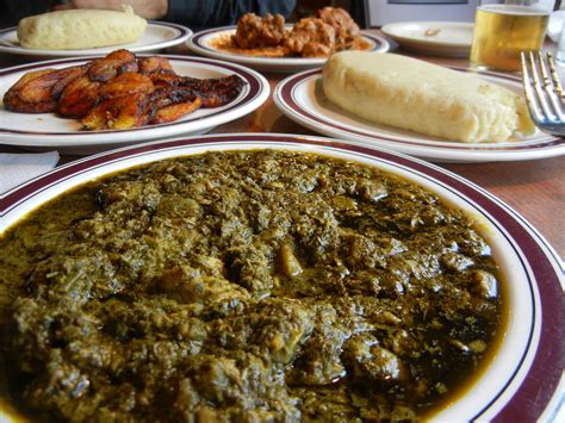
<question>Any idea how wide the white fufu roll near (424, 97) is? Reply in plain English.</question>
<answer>The estimated width of the white fufu roll near (424, 97) is 5.7 centimeters.</answer>
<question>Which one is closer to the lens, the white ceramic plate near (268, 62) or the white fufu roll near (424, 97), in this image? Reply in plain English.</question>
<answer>Between the white ceramic plate near (268, 62) and the white fufu roll near (424, 97), the one more in the foreground is the white fufu roll.</answer>
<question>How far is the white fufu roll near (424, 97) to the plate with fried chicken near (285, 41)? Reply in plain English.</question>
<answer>The straight-line distance between the white fufu roll near (424, 97) and the plate with fried chicken near (285, 41) is 30.1 centimeters.</answer>
